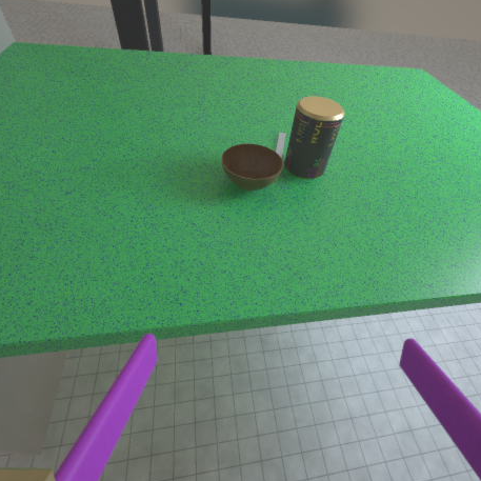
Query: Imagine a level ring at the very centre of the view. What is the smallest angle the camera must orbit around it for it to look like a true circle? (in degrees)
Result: 41
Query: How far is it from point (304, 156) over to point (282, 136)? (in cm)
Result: 14.0
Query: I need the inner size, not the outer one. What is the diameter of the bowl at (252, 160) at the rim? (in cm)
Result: 9.3
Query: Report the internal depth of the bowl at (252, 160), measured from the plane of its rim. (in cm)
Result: 3.7
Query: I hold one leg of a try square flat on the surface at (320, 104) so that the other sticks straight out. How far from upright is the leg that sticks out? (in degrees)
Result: 0
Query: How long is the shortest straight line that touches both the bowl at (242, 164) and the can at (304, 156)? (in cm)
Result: 2.5
